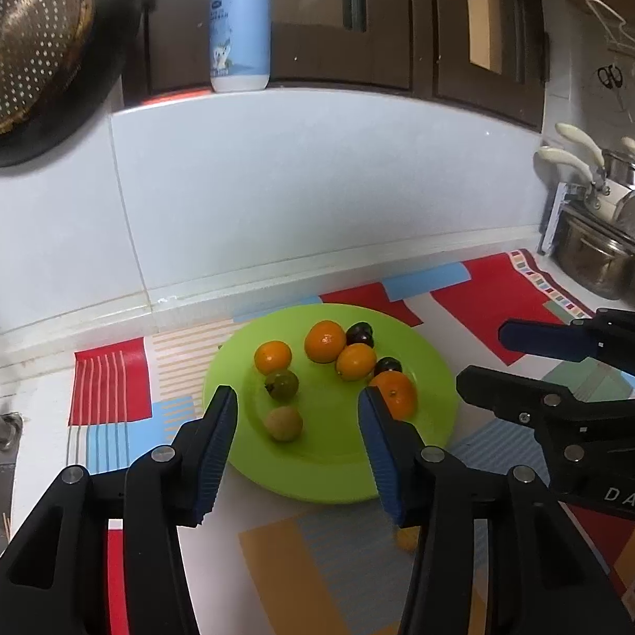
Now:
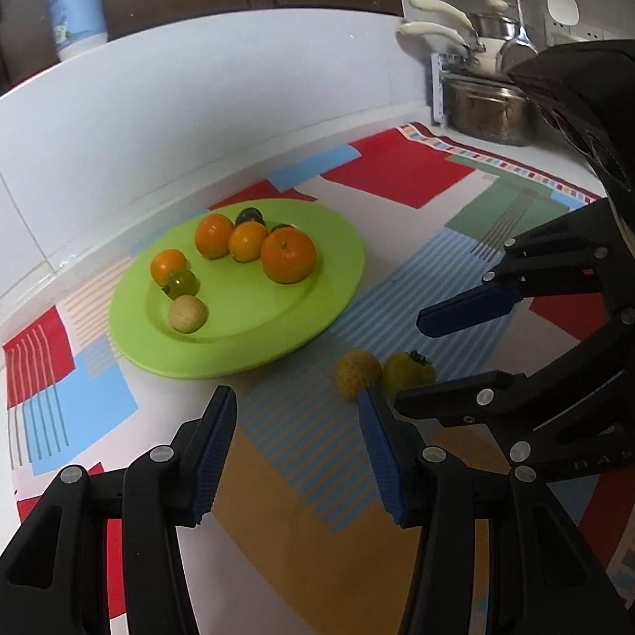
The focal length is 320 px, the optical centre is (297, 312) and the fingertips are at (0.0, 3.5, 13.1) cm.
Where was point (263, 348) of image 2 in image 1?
[348, 487]
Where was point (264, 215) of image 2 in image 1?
[374, 333]
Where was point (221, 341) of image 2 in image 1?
[310, 462]
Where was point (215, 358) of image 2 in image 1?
[299, 479]
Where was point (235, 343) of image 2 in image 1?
[321, 470]
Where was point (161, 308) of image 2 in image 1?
[257, 399]
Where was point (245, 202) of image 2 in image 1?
[358, 307]
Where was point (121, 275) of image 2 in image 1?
[220, 338]
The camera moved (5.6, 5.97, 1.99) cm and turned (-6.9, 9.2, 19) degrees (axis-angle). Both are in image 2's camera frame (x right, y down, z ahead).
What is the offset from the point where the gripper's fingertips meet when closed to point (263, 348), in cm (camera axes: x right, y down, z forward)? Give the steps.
In image 1: (348, 487)
Lens distortion: too large to triangulate
Depth ≈ 19.2 cm
Right of the camera = (x - centre x) · depth / focal length = (263 - 297) · 19.2 / 320 = -2.0 cm
Down from the camera = (y - centre y) · depth / focal length = (348 - 312) · 19.2 / 320 = 2.2 cm
Offset = (right, down, depth) - fingertips = (-2.0, 2.2, 19.2) - (0.0, 3.5, 13.1) = (-2.0, -1.3, 6.1) cm
Would closing now pinch that exact spot? no
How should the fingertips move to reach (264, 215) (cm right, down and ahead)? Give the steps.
In image 1: (374, 333)
Lens distortion: small
Corrected for the turn = (374, 333) rotated by (6.9, -9.2, -19) degrees = (319, 278)
Disparity in y = 278 - 215 = 63 px
Pixels from centre = 278 - 312 = -34 px
Depth = (focal length · move down - pixels from centre · move ahead) / disparity = (320 · 5.97 - (-34) · 1.99) / 63 = (1910.4 - (-67.66)) / 63 = 1978.06 / 63 = 31.4 cm
Right of the camera ≈ -3.4 cm
Down from the camera ≈ -9.9 cm
Offset = (right, down, depth) - fingertips = (-3.4, -9.9, 31.4) - (0.0, 3.5, 13.1) = (-3.4, -13.4, 18.3) cm
Would closing now pinch that exact spot? no
